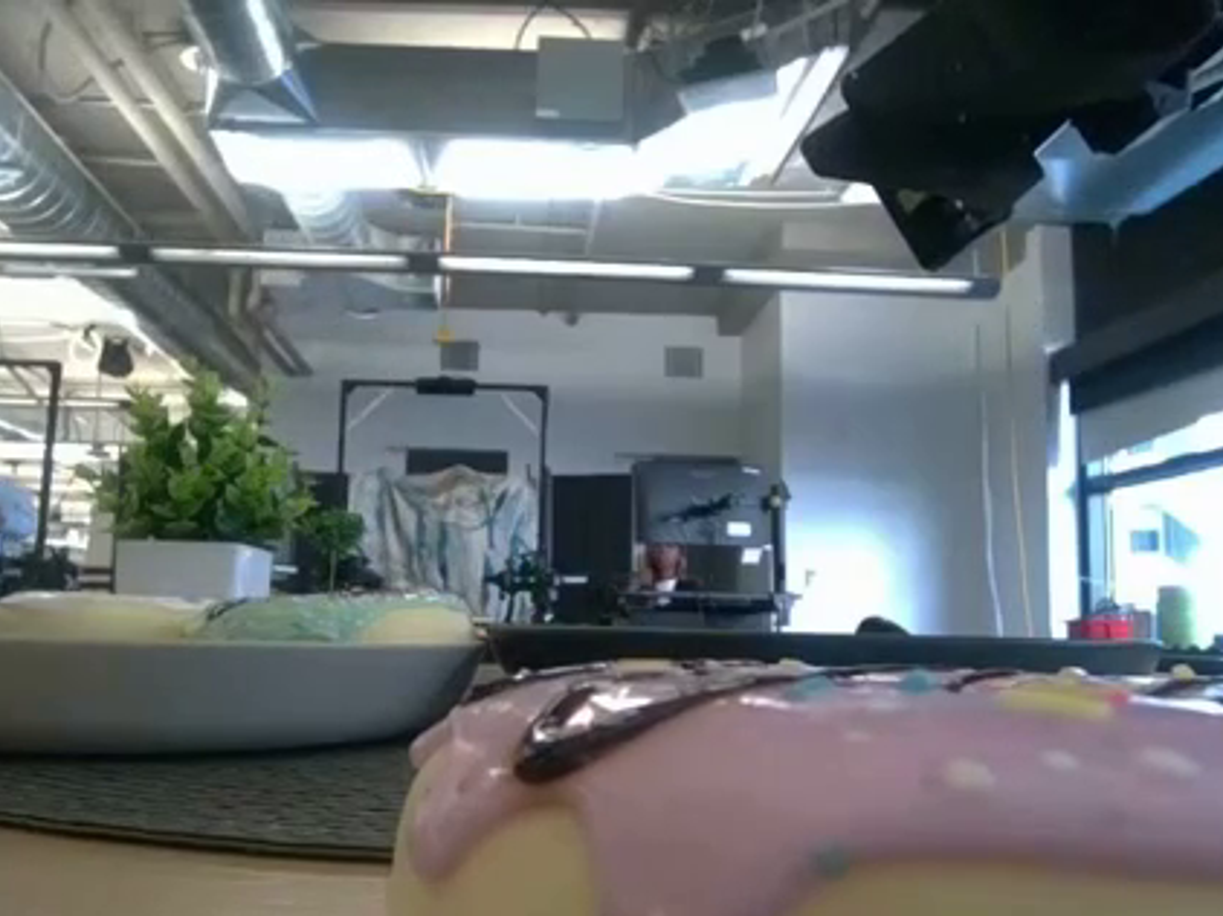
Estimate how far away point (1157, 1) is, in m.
0.223
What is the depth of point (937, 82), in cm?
23.1
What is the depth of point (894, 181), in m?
0.269
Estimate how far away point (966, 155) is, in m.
0.270
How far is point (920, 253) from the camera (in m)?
0.345
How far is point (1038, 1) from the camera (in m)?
0.235
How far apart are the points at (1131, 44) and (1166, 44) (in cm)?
0.8
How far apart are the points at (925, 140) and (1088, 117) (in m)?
0.060
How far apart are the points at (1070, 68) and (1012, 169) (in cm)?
4.7
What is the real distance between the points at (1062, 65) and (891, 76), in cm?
3.9
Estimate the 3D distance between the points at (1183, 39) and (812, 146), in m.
0.085
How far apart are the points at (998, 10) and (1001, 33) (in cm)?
0.7
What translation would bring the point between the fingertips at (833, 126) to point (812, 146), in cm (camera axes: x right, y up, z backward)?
-0.2, -0.1, -1.0
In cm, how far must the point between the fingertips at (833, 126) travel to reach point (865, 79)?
1.5
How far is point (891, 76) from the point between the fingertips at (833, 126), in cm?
1.8
